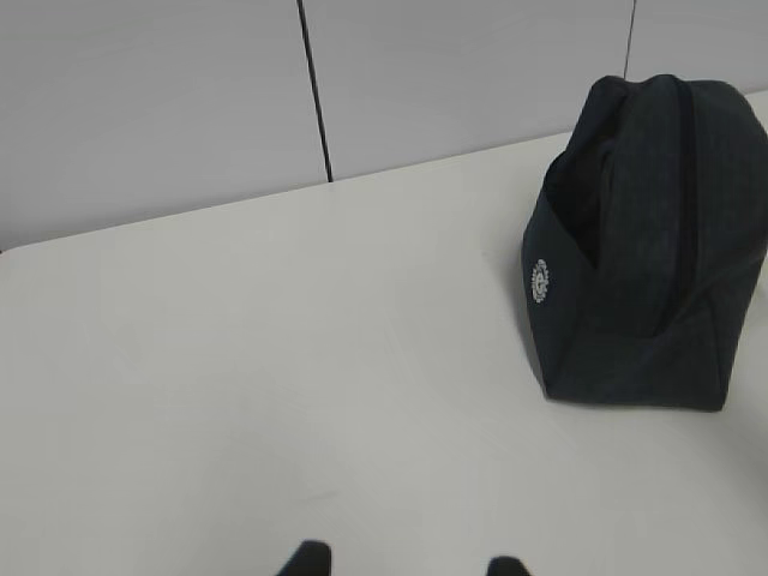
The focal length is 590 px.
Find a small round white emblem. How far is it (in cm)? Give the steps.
Position in the image: (540, 282)
Edge pixels: (540, 259), (540, 303)
Apparent size = 303 - 259 = 44 px
True size: about 3.4 cm
Depth = focal length * true size / apparent size = 590 * 3.4 / 44 = 45.6 cm
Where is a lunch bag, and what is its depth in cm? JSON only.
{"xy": [648, 240], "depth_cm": 35.7}
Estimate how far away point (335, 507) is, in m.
0.380
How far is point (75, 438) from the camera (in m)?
0.441
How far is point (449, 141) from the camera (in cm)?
71.5
